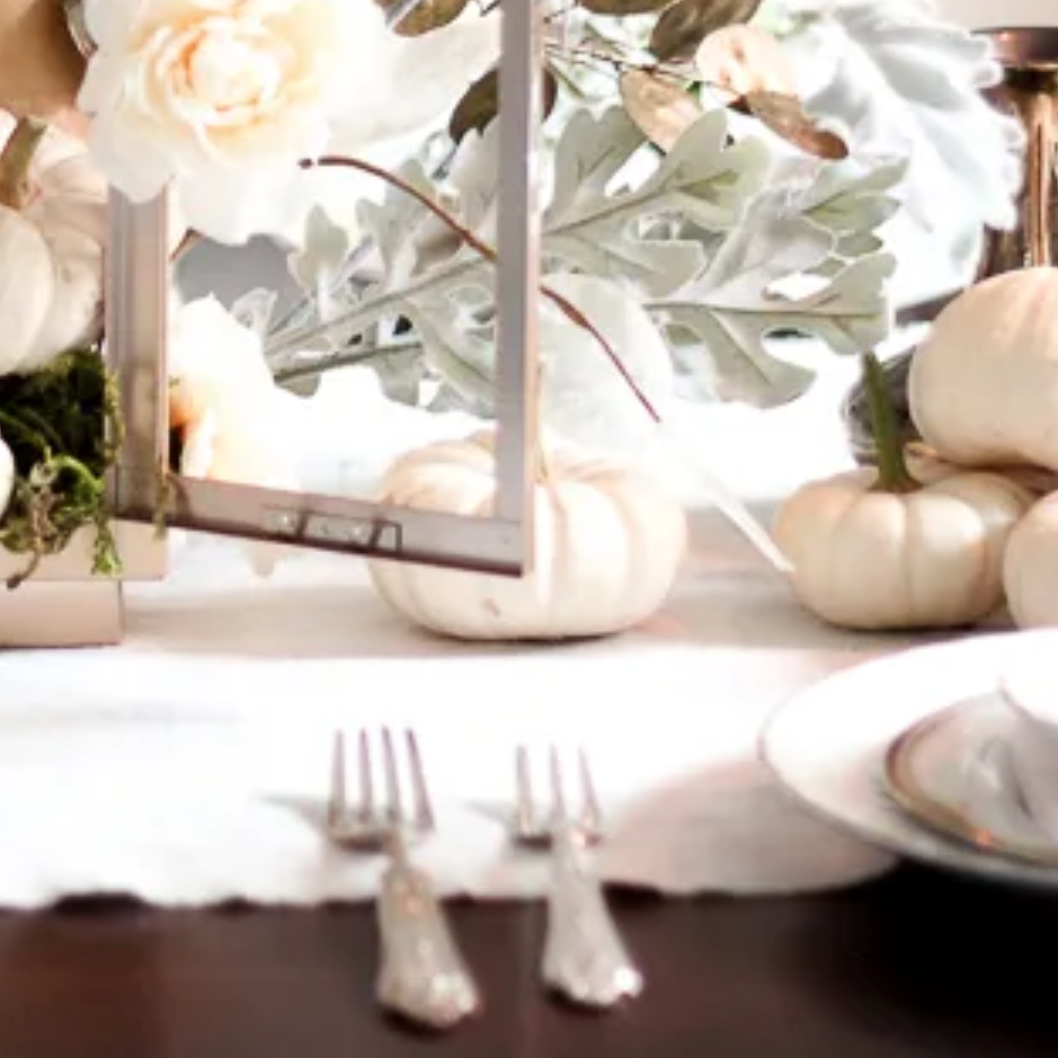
(1) Is the separation between the silver fork located at [403, 883] and the camera under 4 feet?
Solution: nope
(2) Camera-to-point [69, 627] range? A rough figure will do.
Solution: 6 feet
(3) Less than 10 feet between the lens and point [694, 745]?
Solution: yep
(4) What's the distance to point [278, 86] from the camera position? A rough figure will do.
Solution: 6 feet
(5) What is the depth value of point [1, 599]? A rough figure will do.
Solution: 6 feet
